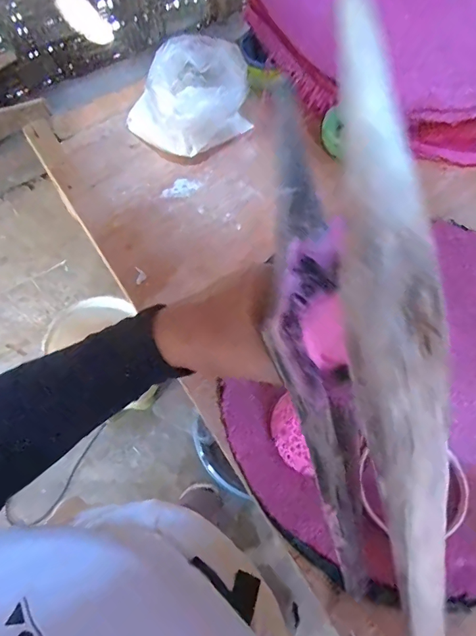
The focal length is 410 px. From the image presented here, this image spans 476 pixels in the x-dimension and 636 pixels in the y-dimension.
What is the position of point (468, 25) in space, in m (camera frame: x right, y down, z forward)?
(0.300, -0.380, 0.535)

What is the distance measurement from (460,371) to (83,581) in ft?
1.149

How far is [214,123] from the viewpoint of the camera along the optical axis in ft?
1.475

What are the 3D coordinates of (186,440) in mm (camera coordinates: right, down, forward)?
(-150, 355, 1195)

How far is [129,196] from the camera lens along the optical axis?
1.498 feet

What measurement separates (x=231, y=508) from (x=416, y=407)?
3.443 feet

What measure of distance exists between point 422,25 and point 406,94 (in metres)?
0.134

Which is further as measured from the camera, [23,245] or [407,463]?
[23,245]

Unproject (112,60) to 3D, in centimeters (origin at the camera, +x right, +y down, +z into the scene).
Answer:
(-21.5, -43.9, 70.3)

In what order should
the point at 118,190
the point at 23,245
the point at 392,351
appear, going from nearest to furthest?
the point at 392,351 < the point at 118,190 < the point at 23,245

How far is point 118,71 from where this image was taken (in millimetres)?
718

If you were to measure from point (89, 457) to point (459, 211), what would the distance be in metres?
1.159

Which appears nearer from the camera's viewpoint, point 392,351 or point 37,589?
point 392,351

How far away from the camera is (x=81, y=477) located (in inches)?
47.16

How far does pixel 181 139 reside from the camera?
44.5 centimetres

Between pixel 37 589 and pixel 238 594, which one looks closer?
pixel 37 589

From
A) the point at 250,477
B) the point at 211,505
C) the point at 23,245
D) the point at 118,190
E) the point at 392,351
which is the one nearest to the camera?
the point at 392,351

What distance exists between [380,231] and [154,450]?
1.157 metres

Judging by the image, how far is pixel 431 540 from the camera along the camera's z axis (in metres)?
0.195

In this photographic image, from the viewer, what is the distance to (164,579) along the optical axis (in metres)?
0.272

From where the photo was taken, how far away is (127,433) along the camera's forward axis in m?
1.236

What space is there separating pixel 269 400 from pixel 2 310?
744 mm

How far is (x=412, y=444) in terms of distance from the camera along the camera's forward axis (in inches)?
7.20
